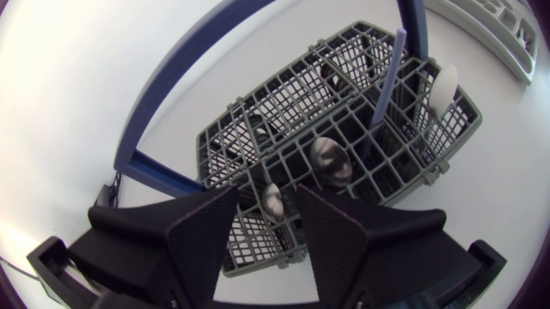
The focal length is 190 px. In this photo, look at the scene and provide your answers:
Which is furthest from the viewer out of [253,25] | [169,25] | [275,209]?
[253,25]

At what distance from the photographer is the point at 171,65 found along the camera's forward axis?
65mm

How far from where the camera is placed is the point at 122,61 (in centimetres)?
40.2

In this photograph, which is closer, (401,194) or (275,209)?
(401,194)

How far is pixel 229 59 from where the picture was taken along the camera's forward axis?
19.39 inches

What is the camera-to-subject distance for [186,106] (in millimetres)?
511

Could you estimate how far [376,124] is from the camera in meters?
0.107

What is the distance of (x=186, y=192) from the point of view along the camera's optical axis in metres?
0.132

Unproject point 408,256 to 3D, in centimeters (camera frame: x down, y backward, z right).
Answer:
(2.9, -3.3, 3.6)

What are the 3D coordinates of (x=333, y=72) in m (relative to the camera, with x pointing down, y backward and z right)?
(-0.056, -0.148, 0.055)

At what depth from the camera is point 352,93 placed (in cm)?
12.4

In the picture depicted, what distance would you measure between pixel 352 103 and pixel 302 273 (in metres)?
0.199

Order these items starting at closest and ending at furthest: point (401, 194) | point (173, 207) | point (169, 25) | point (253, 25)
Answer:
1. point (173, 207)
2. point (401, 194)
3. point (169, 25)
4. point (253, 25)

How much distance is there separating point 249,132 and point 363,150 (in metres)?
0.092

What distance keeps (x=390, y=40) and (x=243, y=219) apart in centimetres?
18.9

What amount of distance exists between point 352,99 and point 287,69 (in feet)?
0.237

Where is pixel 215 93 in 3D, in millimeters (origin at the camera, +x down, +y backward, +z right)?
(-115, -454, -126)

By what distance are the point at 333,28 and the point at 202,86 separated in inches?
14.50

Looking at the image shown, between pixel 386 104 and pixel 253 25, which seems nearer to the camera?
pixel 386 104

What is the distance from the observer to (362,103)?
0.393ft

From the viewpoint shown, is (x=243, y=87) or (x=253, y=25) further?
(x=253, y=25)

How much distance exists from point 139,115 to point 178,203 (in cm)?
4.4

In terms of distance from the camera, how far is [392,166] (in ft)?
0.305
